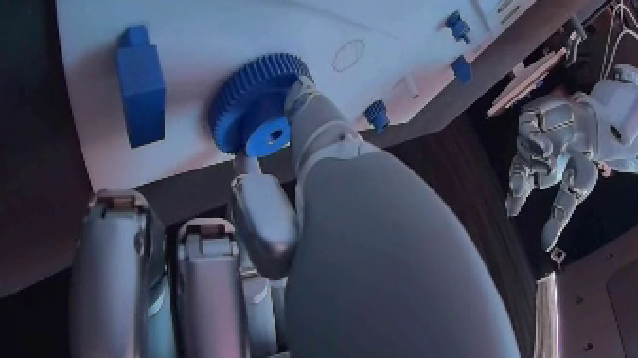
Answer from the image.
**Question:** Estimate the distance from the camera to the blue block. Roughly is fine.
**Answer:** That's 2 inches.

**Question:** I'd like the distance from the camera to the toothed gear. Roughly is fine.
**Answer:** Looks like 5 inches.

